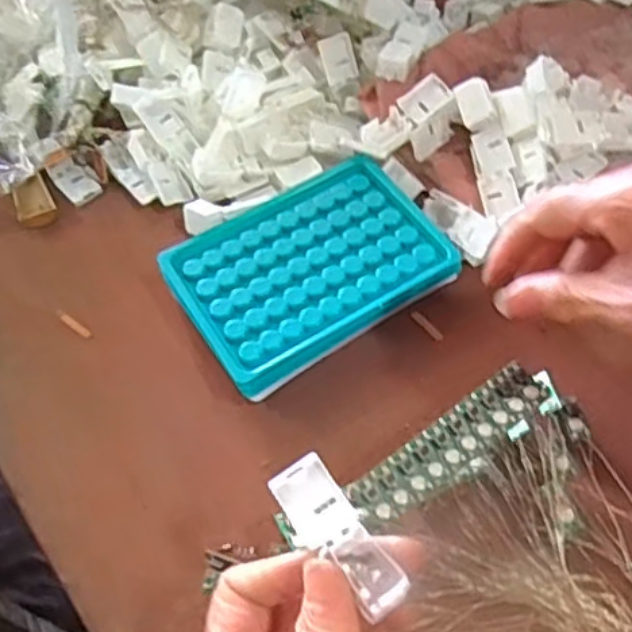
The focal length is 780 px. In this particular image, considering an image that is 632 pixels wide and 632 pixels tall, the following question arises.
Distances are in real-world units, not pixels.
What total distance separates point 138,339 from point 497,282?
197mm

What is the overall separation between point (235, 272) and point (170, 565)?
15.0 cm

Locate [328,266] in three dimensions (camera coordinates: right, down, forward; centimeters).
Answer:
(0.7, -2.6, 40.7)

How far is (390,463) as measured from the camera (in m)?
0.317

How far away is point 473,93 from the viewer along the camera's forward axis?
0.438 m

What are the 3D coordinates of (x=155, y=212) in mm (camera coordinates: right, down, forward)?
(-96, -62, 472)

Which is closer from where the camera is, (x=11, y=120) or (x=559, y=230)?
(x=559, y=230)

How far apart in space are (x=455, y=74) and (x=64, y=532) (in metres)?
0.338

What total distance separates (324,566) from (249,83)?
0.298 m

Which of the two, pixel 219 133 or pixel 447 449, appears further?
pixel 219 133

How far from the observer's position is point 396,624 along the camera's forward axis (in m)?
0.303

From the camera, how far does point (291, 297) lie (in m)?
0.399

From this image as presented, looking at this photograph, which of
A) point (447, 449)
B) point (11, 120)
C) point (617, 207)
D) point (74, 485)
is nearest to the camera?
point (617, 207)

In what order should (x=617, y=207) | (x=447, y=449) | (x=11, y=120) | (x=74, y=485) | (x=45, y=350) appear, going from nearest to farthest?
1. (x=617, y=207)
2. (x=447, y=449)
3. (x=74, y=485)
4. (x=45, y=350)
5. (x=11, y=120)

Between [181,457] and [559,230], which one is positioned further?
[181,457]

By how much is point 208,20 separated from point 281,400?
0.820 feet

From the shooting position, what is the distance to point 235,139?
1.491ft

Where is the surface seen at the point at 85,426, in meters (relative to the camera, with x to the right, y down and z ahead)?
(-0.115, 0.055, 0.394)

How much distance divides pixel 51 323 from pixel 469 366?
0.742ft

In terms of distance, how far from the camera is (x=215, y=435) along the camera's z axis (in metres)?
0.384

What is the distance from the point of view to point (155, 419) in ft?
1.288

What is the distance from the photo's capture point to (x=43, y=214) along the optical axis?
468 millimetres

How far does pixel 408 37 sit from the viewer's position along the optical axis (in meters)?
0.478
